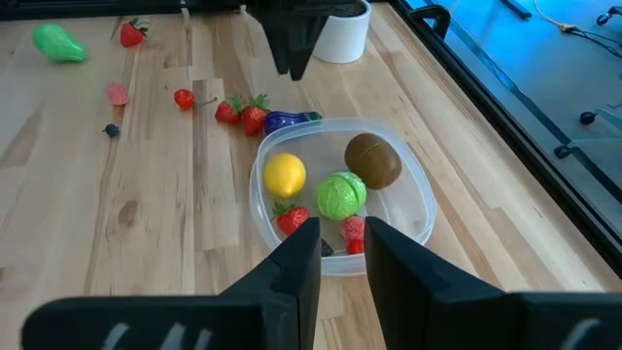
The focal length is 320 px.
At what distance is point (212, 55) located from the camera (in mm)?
515

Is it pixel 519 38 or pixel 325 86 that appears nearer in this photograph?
pixel 325 86

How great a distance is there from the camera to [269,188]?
332mm

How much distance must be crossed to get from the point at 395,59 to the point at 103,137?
0.46 m

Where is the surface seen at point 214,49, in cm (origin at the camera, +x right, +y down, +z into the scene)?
(-17.4, -21.5, 53.0)

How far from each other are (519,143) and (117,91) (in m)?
0.54

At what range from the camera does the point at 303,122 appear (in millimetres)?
403

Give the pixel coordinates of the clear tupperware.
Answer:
(342,197)

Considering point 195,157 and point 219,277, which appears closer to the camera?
point 219,277

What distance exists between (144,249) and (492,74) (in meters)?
2.65

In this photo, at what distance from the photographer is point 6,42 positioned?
19.74 inches

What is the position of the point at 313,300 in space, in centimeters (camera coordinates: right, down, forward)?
(-0.1, 3.2, 8.2)

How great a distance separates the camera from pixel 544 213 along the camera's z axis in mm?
364

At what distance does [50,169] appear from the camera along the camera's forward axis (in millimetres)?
353

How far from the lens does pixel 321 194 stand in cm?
32.8

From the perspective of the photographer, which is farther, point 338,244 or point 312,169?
point 312,169

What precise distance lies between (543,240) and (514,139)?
14.9 centimetres

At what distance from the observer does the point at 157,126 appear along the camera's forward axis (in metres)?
0.41
